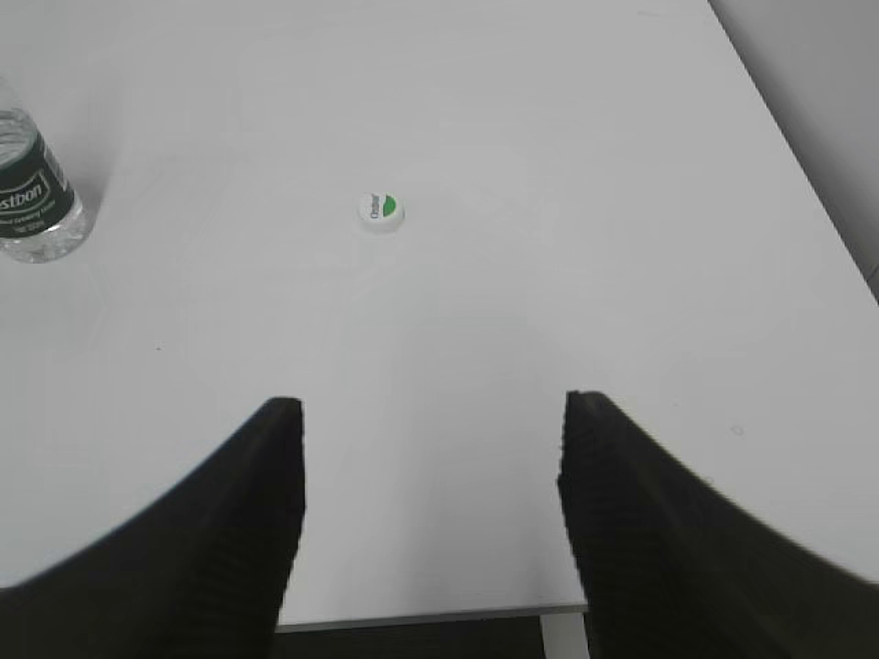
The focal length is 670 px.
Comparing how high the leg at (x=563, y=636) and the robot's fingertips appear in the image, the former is lower.
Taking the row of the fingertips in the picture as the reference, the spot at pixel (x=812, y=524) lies below it.
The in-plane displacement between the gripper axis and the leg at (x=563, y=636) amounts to 6.4 cm right and 21.0 cm down.
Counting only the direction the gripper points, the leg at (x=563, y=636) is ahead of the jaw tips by 13.2 cm.
